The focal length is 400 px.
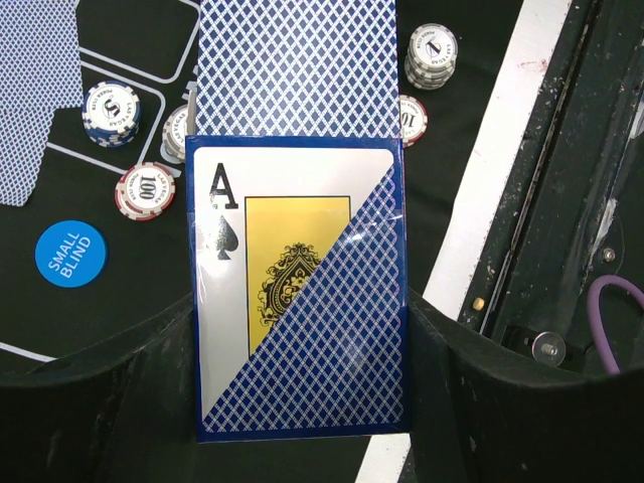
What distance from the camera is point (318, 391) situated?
11.5 cm

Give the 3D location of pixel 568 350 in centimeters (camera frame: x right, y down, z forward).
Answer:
(20.3, 8.7, 32.6)

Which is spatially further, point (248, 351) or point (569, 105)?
point (569, 105)

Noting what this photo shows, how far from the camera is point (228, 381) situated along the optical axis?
0.370 ft

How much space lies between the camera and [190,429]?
4.34 inches

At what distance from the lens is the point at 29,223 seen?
11.54 inches

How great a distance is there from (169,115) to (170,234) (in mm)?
95

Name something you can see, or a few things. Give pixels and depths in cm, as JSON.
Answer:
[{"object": "blue deck box", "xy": [332, 333], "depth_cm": 11.6}, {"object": "blue-backed card", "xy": [297, 65], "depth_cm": 12.0}, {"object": "blue button", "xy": [70, 255], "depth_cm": 29.3}]

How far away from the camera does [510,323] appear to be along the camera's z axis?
331mm

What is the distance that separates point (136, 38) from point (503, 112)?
0.309m

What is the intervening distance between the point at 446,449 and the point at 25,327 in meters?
0.321

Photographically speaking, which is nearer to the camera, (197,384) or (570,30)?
(197,384)

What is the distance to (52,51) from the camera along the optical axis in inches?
11.87

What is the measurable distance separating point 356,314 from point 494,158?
0.275 m

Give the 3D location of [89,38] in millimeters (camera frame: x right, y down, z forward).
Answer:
(-184, -163, 305)

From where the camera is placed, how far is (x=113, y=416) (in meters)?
0.069

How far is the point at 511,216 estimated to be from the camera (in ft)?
1.109

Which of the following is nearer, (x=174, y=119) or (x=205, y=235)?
(x=205, y=235)
